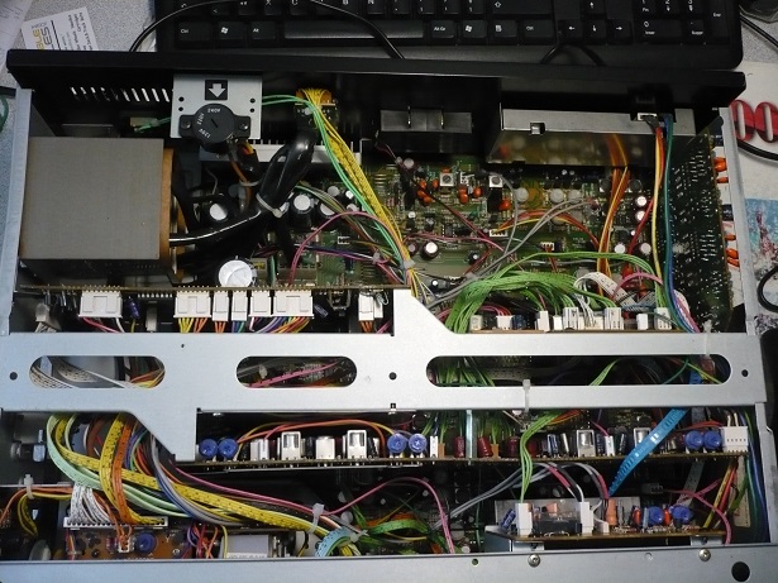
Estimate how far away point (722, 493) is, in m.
0.48
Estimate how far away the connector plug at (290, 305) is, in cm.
42.4
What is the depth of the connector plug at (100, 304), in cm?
41.5
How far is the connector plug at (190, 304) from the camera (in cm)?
42.9
